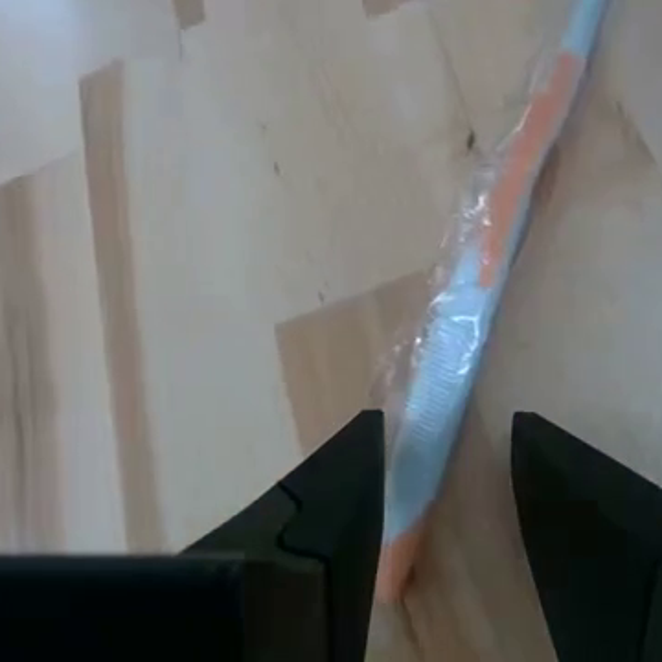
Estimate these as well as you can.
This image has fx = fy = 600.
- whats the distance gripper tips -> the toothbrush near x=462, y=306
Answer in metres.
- Approx. 0.028 metres.
